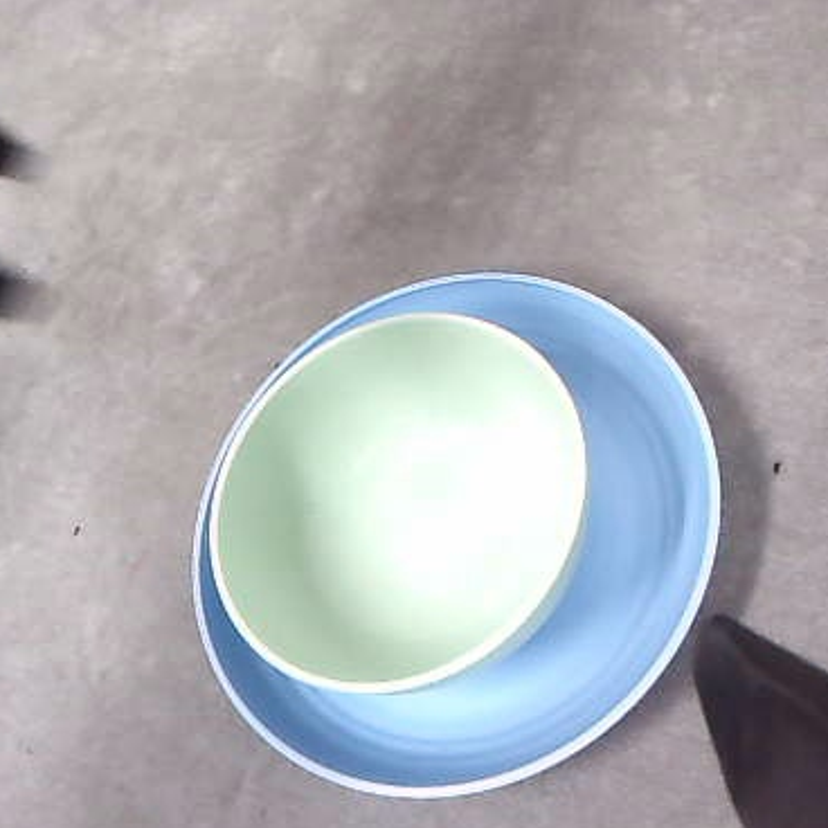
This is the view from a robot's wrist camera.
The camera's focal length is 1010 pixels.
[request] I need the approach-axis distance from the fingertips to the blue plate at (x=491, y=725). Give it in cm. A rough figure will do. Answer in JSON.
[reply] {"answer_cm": 17}
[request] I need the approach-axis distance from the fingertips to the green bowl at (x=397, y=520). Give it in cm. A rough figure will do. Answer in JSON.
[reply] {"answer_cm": 25}
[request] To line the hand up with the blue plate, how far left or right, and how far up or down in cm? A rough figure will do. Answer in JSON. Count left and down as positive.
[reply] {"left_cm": -6, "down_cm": 15}
